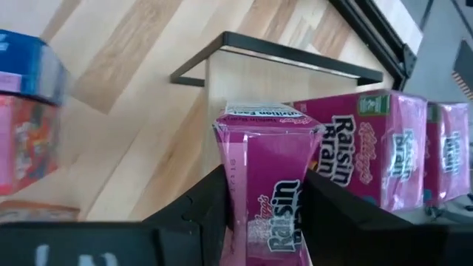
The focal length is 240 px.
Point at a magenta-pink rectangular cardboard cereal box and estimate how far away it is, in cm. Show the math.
Pixel: (447, 154)
Opposite edges: (447, 103), (447, 200)
Apparent size = 200 - 103 = 97 px
Actual size ~ 6.7 cm
Depth = focal length * actual size / apparent size = 240 * 6.7 / 97 = 16.6 cm
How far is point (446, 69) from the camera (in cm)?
230.6
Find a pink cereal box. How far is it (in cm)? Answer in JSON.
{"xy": [268, 135], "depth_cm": 8.3}
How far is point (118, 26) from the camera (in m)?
0.297
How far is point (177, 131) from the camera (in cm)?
33.6
